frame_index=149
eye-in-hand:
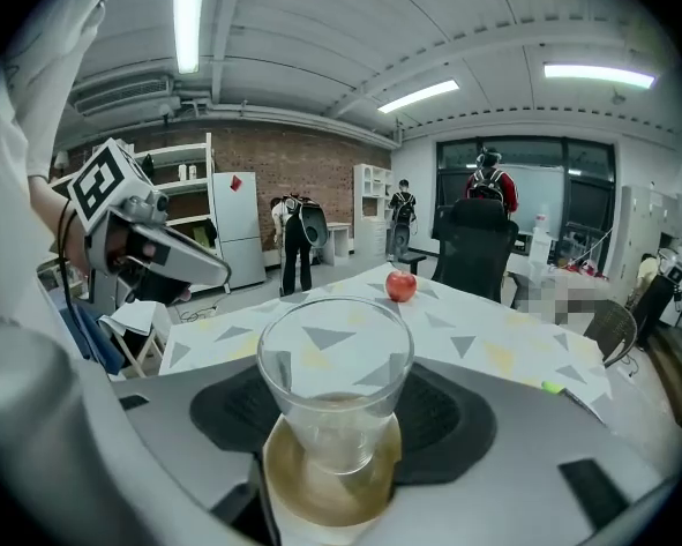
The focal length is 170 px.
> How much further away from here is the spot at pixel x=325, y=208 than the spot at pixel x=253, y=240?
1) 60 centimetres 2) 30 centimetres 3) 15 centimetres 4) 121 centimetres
4)
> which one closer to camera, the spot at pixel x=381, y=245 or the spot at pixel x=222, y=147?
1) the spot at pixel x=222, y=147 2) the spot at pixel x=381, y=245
1)
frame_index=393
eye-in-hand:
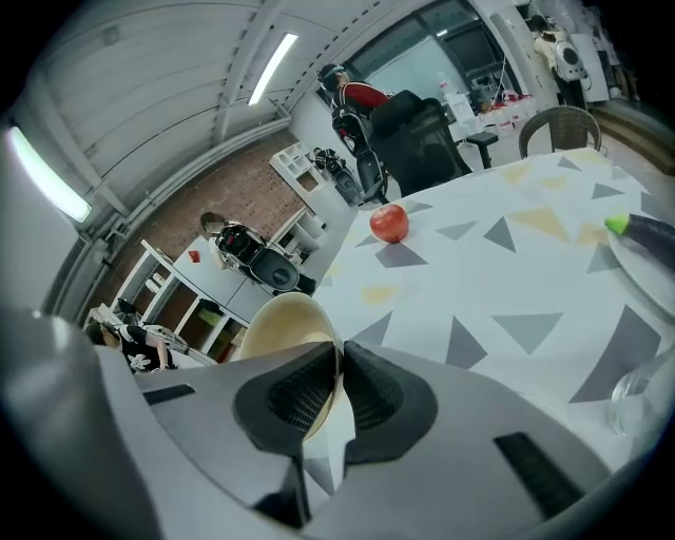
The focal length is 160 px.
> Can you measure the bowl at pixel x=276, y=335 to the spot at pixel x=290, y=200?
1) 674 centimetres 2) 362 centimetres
2)
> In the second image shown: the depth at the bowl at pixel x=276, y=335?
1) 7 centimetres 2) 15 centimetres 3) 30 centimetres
2)
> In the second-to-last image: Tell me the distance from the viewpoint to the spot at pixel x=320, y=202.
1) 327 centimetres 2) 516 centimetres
1)
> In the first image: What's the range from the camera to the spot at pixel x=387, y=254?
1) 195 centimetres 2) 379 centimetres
2)
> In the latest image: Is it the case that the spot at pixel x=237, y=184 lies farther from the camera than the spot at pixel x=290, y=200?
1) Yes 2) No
2)
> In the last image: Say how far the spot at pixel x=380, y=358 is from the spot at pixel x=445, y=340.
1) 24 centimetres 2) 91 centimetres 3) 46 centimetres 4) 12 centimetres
4)
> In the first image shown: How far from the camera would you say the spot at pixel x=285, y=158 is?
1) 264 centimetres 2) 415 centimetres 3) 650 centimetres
1)
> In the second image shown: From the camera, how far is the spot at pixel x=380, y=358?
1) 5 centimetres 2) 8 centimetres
2)
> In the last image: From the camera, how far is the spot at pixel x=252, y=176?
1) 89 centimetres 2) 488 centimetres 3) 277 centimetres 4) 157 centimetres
3)
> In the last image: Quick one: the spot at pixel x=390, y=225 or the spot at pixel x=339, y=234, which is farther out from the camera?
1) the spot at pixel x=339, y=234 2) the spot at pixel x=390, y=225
1)
